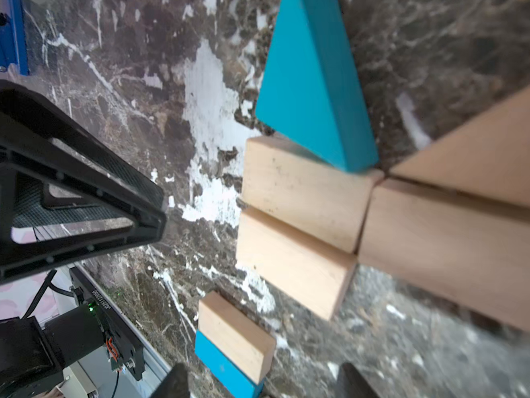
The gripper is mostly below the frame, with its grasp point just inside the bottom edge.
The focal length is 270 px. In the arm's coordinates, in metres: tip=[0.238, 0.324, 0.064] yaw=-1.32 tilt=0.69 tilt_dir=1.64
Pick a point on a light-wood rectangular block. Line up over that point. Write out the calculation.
Light-wood rectangular block: pixel (302, 265)
Where the gripper would land: (319, 318)
Error right in the picture: about -0.010 m
Error up in the picture: about 0.022 m
Picture right, in the arm's axes = (cos(yaw), sin(yaw)) = (cos(-1.32), sin(-1.32)) = (0.248, -0.969)
Picture up, in the arm's axes = (-sin(yaw), cos(yaw)) = (0.969, 0.248)
Move = error right * picture right + error up * picture up = -0.010 * (0.248, -0.969) + 0.022 * (0.969, 0.248) = (0.019, 0.015) m
Target = tip + move = (0.238, 0.324) + (0.019, 0.015) = (0.257, 0.339) m
Length of the move = sqrt(0.019^2 + 0.015^2) = 0.024 m
Already lined up (within 0.02 m)? 0.024 >= 0.02, so no
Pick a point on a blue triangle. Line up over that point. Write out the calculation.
Blue triangle: pixel (310, 104)
Where the gripper would land: (319, 318)
Error right in the picture: about -0.001 m
Error up in the picture: about 0.084 m
Picture right, in the arm's axes = (cos(yaw), sin(yaw)) = (cos(-1.32), sin(-1.32)) = (0.248, -0.969)
Picture up, in the arm's axes = (-sin(yaw), cos(yaw)) = (0.969, 0.248)
Move = error right * picture right + error up * picture up = -0.001 * (0.248, -0.969) + 0.084 * (0.969, 0.248) = (0.081, 0.022) m
Target = tip + move = (0.238, 0.324) + (0.081, 0.022) = (0.319, 0.346) m
Length of the move = sqrt(0.081^2 + 0.022^2) = 0.084 m
Already lined up (within 0.02 m)? 0.084 >= 0.02, so no
